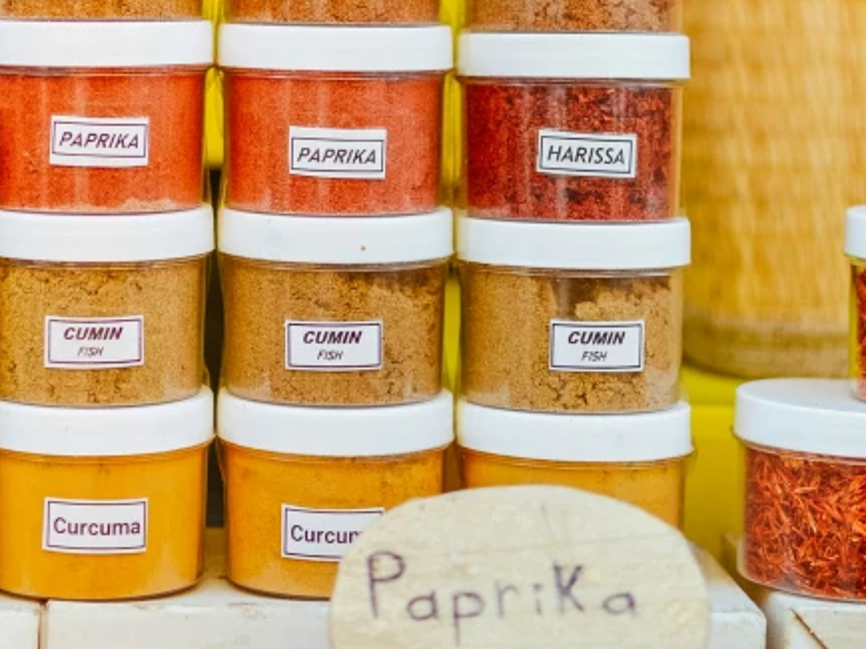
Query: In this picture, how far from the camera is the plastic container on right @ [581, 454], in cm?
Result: Looks like 78.4 cm.
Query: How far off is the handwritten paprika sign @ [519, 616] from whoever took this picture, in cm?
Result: 69.7 cm from the camera.
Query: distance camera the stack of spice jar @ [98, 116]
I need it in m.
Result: The depth is 0.781 m.
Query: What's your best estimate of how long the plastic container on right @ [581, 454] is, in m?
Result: It comes to about 0.070 m.
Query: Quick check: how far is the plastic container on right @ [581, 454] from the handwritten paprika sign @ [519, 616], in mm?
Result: Looks like 94 mm.
